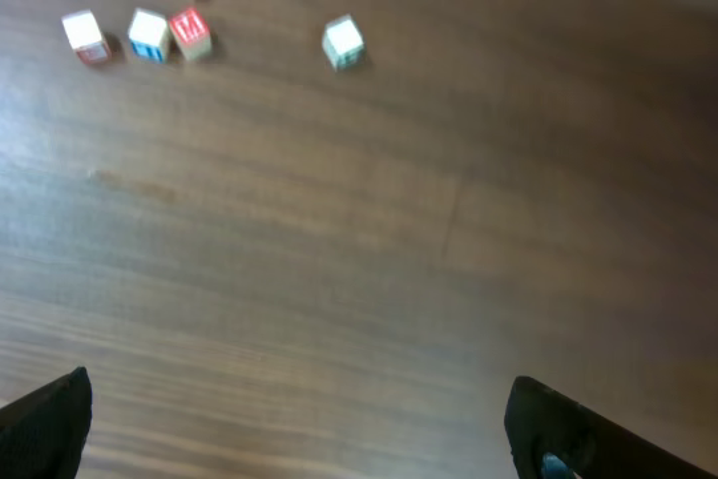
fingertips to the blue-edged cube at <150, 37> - 0.427 metres.
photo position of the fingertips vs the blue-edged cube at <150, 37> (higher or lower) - Lower.
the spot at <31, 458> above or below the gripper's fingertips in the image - Below.
